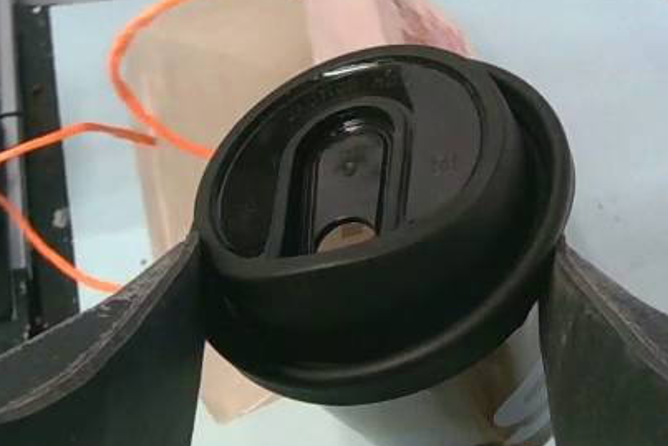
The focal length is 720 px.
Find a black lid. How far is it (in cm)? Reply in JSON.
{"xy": [400, 155], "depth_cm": 14.4}
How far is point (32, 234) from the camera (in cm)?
55.1
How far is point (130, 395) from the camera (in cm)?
9.3
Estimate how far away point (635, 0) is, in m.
0.86
